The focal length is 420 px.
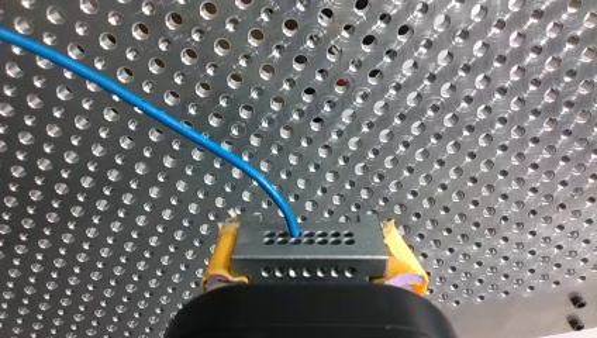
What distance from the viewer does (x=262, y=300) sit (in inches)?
3.19

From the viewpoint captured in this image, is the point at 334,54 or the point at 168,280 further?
the point at 168,280

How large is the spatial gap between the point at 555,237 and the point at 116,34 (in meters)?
0.328

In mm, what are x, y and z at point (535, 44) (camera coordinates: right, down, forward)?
(133, -77, 241)

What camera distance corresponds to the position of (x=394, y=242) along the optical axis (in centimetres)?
12.1

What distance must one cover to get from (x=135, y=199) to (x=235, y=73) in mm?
118

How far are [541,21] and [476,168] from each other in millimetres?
95

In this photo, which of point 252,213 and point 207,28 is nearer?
point 207,28

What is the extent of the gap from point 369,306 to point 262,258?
0.039 metres

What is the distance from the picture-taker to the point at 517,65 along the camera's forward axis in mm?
248

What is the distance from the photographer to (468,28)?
236mm

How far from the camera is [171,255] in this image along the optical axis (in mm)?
325

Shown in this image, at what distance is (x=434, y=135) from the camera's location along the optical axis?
0.904 feet

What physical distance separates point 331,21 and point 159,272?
0.756 ft

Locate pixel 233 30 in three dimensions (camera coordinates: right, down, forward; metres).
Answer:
(-0.037, -0.083, 0.235)

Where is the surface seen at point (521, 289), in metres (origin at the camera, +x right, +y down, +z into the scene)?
(0.181, 0.089, 0.348)

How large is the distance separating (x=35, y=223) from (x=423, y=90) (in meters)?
0.283

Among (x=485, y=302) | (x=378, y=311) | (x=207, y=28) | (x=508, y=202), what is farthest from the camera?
(x=485, y=302)

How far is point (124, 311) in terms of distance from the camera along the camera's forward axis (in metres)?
0.360

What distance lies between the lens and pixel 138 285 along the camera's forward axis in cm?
34.3

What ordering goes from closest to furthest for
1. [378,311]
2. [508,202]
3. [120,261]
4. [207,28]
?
[378,311] → [207,28] → [508,202] → [120,261]

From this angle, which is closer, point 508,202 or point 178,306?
point 508,202

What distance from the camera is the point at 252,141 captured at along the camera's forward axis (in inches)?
10.80
